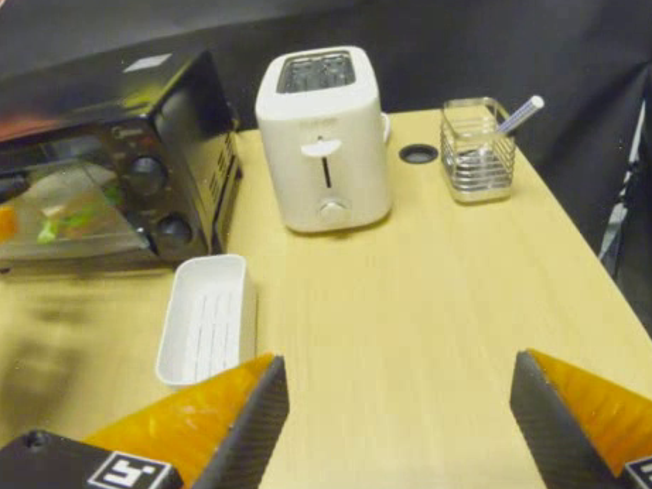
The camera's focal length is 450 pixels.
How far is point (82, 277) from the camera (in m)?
0.437
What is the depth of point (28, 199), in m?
0.359
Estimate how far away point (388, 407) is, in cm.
30.3
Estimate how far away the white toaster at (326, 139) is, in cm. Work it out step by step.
Actual span ≈ 11.9 cm
Opposite edges: (264, 152), (384, 128)
Apparent span = √((384 − 264)² + (152 − 128)²) = 122 px
Distance = focal length × actual span ÷ apparent span = 450 × 11.9 ÷ 122 = 43.9 cm
